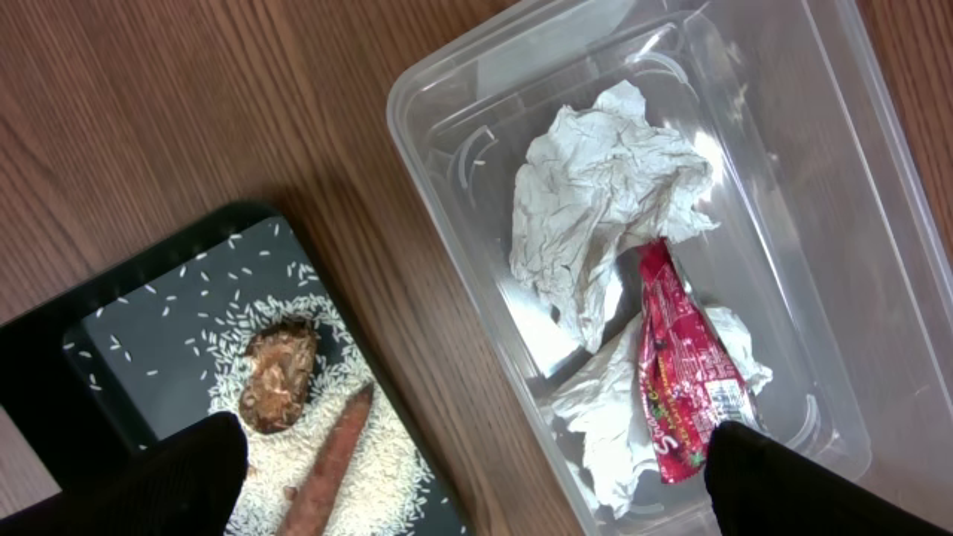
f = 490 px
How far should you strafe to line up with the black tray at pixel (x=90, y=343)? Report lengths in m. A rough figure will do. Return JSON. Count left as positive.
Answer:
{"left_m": 0.24}
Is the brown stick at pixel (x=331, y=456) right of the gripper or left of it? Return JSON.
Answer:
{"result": "left"}
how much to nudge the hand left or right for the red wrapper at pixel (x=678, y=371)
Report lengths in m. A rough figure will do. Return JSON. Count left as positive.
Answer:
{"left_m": -0.11}
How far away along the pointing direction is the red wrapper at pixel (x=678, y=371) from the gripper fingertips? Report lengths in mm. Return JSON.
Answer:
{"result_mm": 149}
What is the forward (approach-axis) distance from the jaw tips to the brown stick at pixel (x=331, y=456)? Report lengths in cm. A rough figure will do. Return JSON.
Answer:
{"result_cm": 14}
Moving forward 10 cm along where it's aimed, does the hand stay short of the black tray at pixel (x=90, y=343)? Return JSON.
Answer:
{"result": true}
